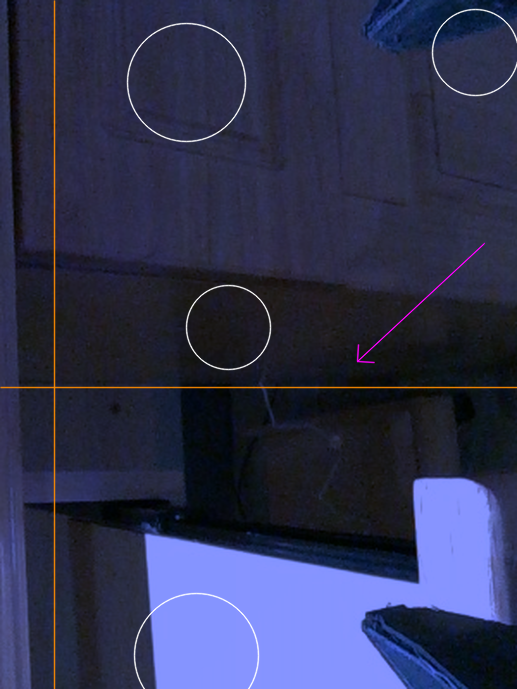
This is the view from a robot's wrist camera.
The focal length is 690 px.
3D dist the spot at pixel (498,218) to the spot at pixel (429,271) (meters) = 0.09
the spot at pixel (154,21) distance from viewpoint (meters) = 0.37
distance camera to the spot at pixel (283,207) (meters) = 0.40
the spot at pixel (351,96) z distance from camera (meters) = 0.45
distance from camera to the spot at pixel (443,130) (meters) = 0.50
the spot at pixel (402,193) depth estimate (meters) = 0.47
